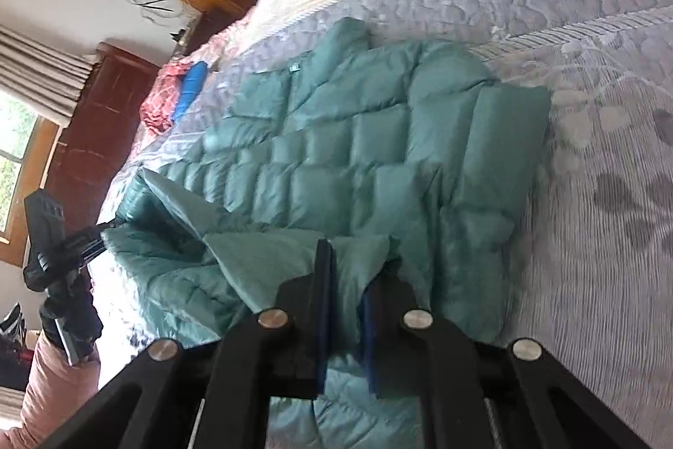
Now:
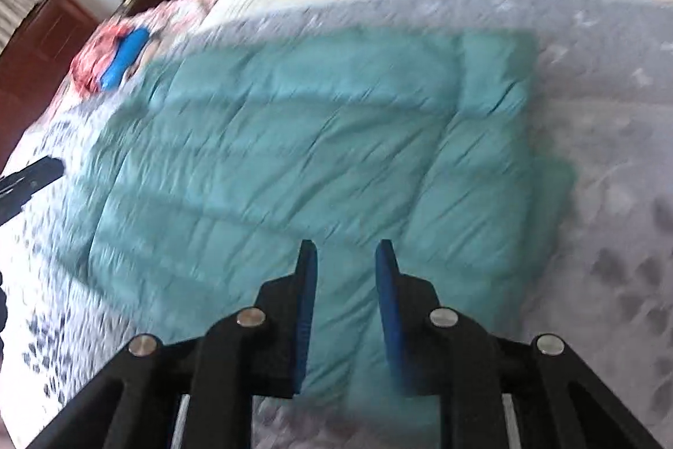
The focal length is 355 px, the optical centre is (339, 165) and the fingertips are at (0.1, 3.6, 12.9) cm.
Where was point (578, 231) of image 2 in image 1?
[574, 157]
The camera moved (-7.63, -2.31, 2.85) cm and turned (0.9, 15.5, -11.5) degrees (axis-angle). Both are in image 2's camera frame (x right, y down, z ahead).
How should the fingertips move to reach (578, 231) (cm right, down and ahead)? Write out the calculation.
Same point in image 1: (574, 157)
Lens distortion: too large to triangulate
Depth by eye ≈ 21.4 cm
Right of the camera ≈ 17.5 cm
Down from the camera ≈ 4.8 cm
Offset = (right, down, depth) - fingertips = (17.5, 4.8, 21.4) - (0.1, 3.6, 12.9) = (17.4, 1.2, 8.5) cm
Would closing now pinch that exact spot? no
